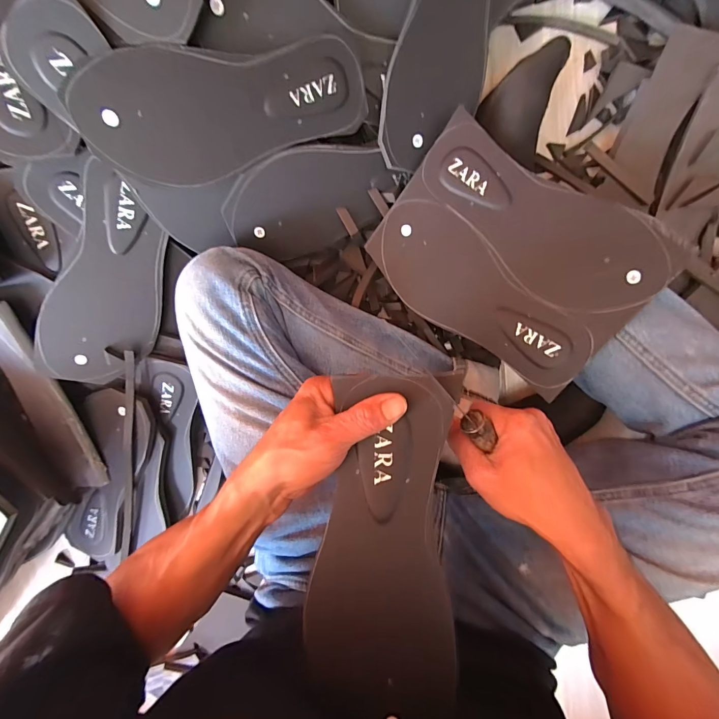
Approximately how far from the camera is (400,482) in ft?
0.809

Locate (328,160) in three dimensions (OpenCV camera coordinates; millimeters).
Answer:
(-31, -200, 362)

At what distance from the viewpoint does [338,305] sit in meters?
0.404

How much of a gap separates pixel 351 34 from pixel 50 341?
1.409 feet

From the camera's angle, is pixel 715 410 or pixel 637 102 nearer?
pixel 715 410

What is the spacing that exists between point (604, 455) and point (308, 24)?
1.647 feet

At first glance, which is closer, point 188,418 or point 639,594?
point 639,594

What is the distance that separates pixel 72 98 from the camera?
282 millimetres

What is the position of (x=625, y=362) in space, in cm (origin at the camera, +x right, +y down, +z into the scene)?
(25.3, 0.3, 34.1)

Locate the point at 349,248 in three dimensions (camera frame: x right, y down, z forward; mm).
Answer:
(-12, -132, 425)

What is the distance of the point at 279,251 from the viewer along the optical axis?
1.329 feet

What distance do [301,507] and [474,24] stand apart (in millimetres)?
493

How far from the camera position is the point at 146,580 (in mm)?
263

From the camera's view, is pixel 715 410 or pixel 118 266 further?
pixel 118 266

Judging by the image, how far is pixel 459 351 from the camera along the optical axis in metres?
0.449

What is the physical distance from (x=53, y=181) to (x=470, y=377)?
1.537 ft

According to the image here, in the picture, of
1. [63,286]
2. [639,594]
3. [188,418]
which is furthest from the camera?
[188,418]

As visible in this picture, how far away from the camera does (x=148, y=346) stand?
0.420 m

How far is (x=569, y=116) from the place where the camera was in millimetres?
411

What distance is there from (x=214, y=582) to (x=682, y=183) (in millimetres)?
575

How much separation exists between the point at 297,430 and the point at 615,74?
0.500m

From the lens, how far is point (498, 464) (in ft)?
0.838

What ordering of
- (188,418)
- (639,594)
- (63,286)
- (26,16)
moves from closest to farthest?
1. (639,594)
2. (26,16)
3. (63,286)
4. (188,418)
